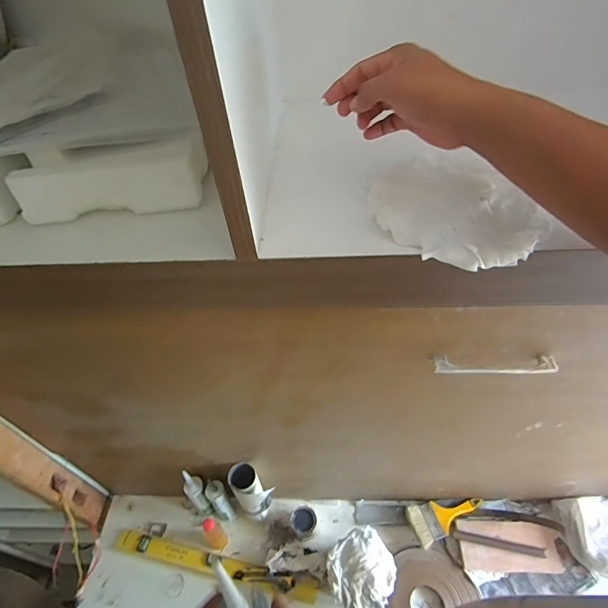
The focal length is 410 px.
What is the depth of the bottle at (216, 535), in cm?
112.4
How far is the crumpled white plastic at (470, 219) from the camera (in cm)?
42.4
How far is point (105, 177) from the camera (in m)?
0.421
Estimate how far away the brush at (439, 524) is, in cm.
117.4
